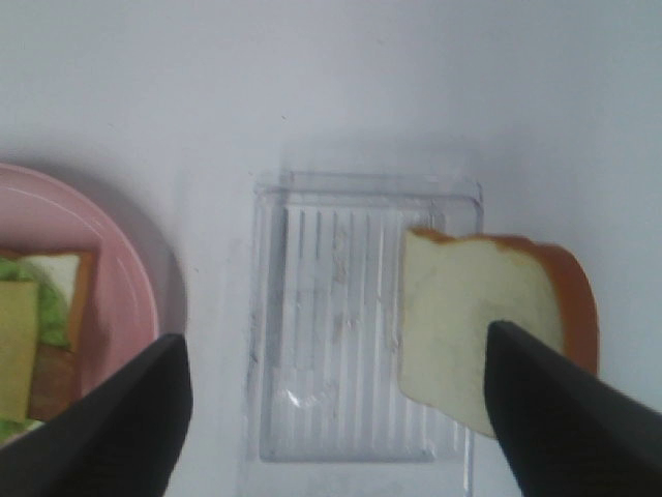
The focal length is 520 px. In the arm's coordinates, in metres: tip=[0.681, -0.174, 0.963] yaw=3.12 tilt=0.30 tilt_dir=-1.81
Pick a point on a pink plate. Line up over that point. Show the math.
Pink plate: at (44, 214)
Where the gripper would land: (301, 252)
Gap right in the image ≈ -0.163 m
Gap up in the image ≈ 0.024 m
Image right, in the arm's axes = (cos(yaw), sin(yaw)) = (cos(3.12), sin(3.12)) = (-1.000, 0.022)
Image up, in the arm's axes = (-sin(yaw), cos(yaw)) = (-0.022, -1.000)
Move = gap right · image right + gap up · image up = -0.163 · (-1.000, 0.022) + 0.024 · (-0.022, -1.000) = (0.162, -0.028) m
Goal = tip + move = (0.681, -0.174) + (0.162, -0.028) = (0.843, -0.202) m
Distance to move = √(0.162² + (-0.028)²) = 0.164 m
Lined up before moving (within 0.02 m)? 0.164 ≥ 0.02, so no
